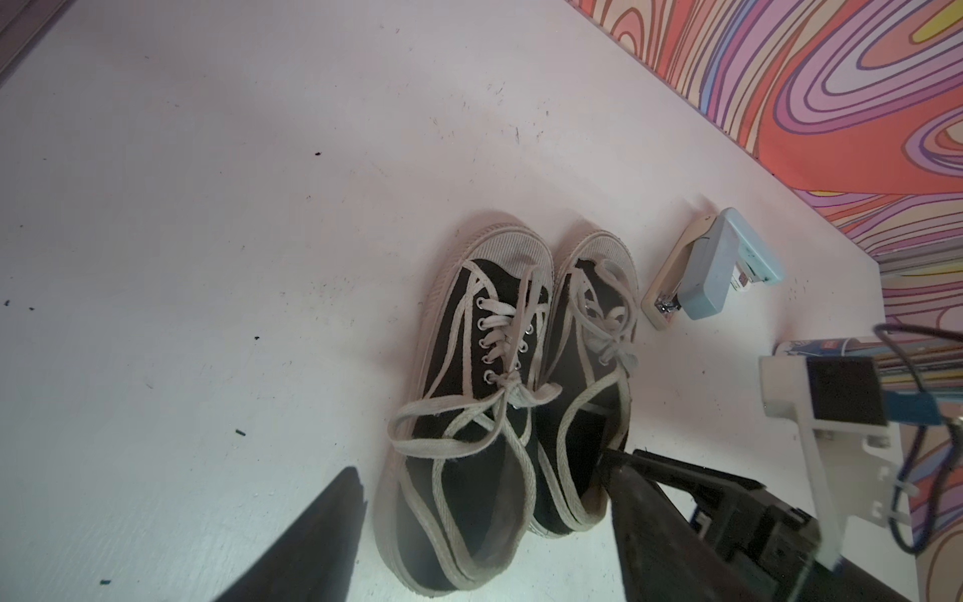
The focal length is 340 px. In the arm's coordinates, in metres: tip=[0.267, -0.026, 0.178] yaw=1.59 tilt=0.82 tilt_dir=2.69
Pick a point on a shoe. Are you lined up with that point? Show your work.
Shoe: at (590, 358)
Spot straight below the gripper: (403, 440)
Offset right in the image ~ 0.131 m
Offset up in the image ~ 0.043 m
Image right, in the arm's axes = (cos(yaw), sin(yaw)) = (cos(1.59), sin(1.59)) = (-0.019, 1.000)
Image up, in the arm's axes = (-sin(yaw), cos(yaw)) = (-1.000, -0.019)
Move = offset right * image right + offset up * image up = 0.131 * (-0.019, 1.000) + 0.043 * (-1.000, -0.019) = (-0.045, 0.130) m
Target = tip + move = (0.267, -0.026) + (-0.045, 0.130) = (0.222, 0.104) m
Distance to move = sqrt((-0.045)**2 + 0.130**2) = 0.138 m
Lined up (within 0.02 m)? 0.138 >= 0.02, so no
